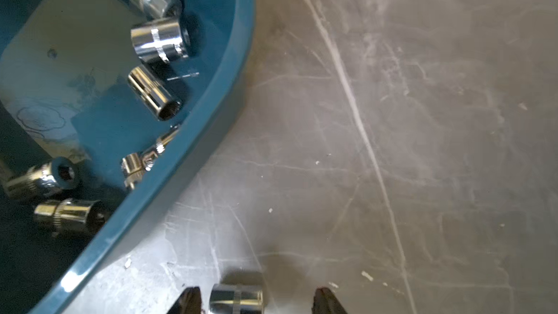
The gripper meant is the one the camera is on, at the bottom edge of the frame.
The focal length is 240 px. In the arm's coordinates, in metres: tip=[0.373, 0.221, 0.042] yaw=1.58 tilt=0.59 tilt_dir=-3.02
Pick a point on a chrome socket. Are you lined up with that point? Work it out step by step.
Chrome socket: pixel (160, 38)
Where the gripper would land: (256, 273)
Offset right in the picture ~ -0.048 m
Offset up in the picture ~ 0.112 m
Picture right, in the arm's axes = (cos(yaw), sin(yaw)) = (cos(1.58), sin(1.58)) = (-0.009, 1.000)
Picture up, in the arm's axes = (-sin(yaw), cos(yaw)) = (-1.000, -0.009)
Move = offset right * picture right + offset up * picture up = -0.048 * (-0.009, 1.000) + 0.112 * (-1.000, -0.009) = (-0.112, -0.049) m
Target = tip + move = (0.373, 0.221) + (-0.112, -0.049) = (0.261, 0.172) m
Distance to move = sqrt((-0.112)**2 + (-0.049)**2) = 0.122 m
Lined up (within 0.02 m)? 0.122 >= 0.02, so no
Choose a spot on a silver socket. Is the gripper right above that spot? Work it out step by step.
Silver socket: pixel (47, 178)
Where the gripper would land: (256, 273)
Offset right in the picture ~ -0.106 m
Offset up in the picture ~ 0.046 m
Picture right, in the arm's axes = (cos(yaw), sin(yaw)) = (cos(1.58), sin(1.58)) = (-0.009, 1.000)
Picture up, in the arm's axes = (-sin(yaw), cos(yaw)) = (-1.000, -0.009)
Move = offset right * picture right + offset up * picture up = -0.106 * (-0.009, 1.000) + 0.046 * (-1.000, -0.009) = (-0.045, -0.106) m
Target = tip + move = (0.373, 0.221) + (-0.045, -0.106) = (0.328, 0.115) m
Distance to move = sqrt((-0.045)**2 + (-0.106)**2) = 0.115 m
Lined up (within 0.02 m)? 0.115 >= 0.02, so no
